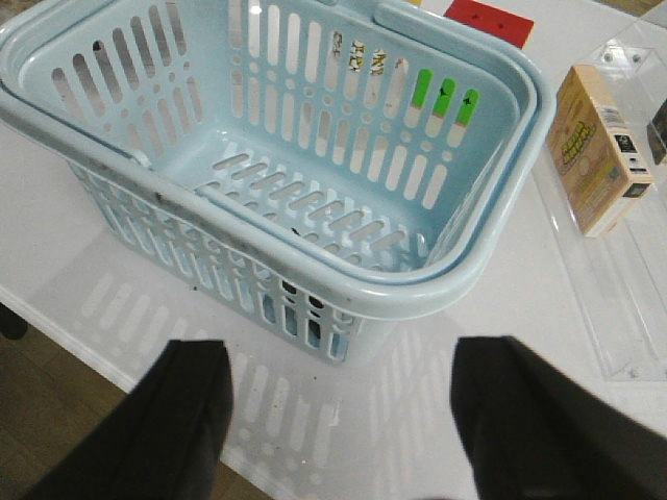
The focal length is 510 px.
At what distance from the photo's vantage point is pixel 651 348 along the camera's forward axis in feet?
1.446

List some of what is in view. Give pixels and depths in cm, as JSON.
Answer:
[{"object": "tan box", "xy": [599, 146], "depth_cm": 47.0}]

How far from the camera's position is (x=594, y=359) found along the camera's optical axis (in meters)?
0.430

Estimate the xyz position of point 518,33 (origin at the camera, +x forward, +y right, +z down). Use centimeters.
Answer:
(53.2, 19.3, -21.0)

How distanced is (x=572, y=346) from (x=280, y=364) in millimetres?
245

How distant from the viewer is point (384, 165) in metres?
0.455

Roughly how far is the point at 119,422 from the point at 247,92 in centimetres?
43.2

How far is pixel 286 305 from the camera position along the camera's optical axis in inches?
14.64

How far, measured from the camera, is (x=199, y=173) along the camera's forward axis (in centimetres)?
49.5

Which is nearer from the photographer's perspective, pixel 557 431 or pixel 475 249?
pixel 557 431

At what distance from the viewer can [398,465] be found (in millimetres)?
368

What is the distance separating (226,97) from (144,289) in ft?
0.650

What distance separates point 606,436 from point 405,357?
1.150 ft

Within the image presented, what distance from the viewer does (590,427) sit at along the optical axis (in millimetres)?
74

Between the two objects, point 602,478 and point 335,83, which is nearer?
point 602,478

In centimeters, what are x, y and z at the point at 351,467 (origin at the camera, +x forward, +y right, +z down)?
(36.5, 1.5, 16.2)

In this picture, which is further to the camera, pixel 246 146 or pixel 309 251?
pixel 246 146

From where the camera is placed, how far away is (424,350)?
16.53 inches
